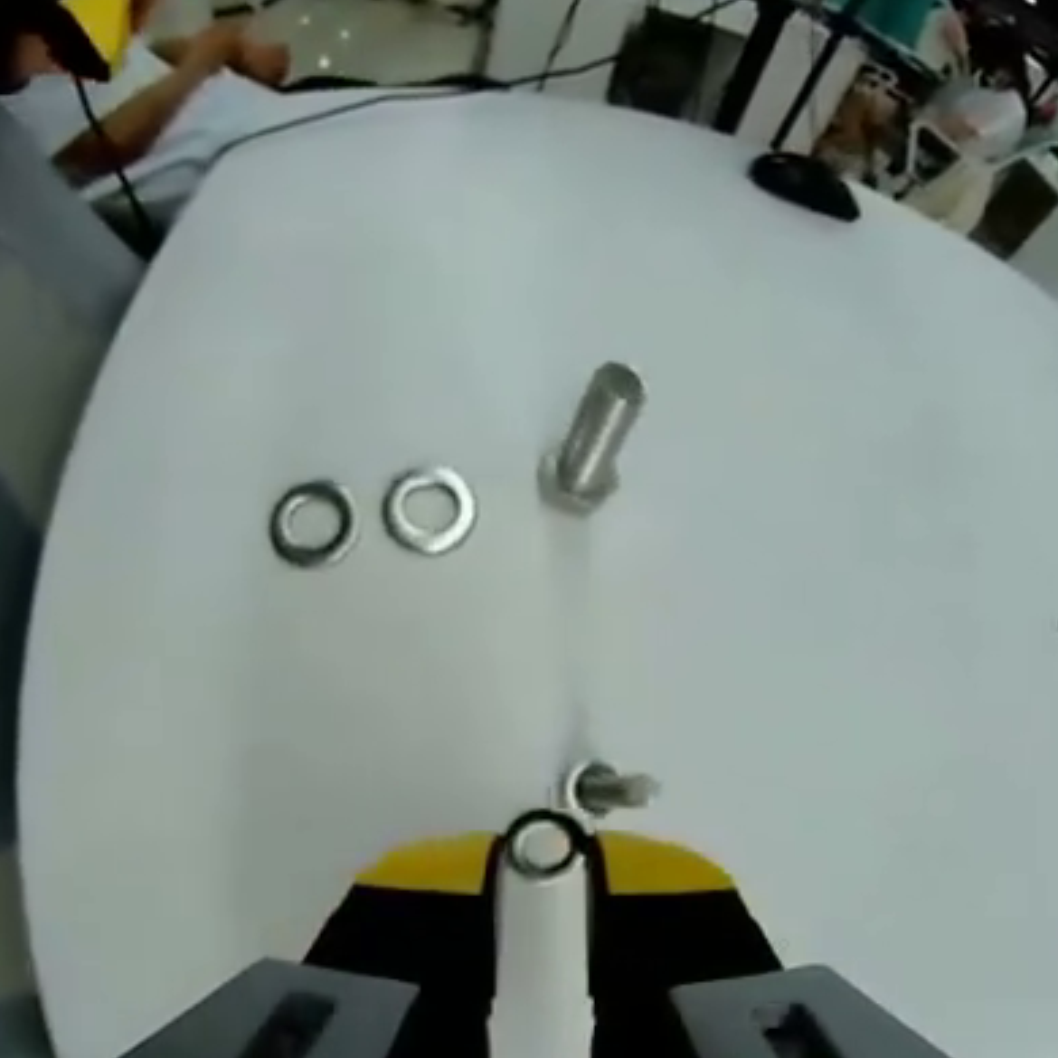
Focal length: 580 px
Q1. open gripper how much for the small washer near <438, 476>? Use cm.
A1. It's about 3.6 cm across.

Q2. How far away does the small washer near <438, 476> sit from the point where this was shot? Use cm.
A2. I'd say 22.3 cm.

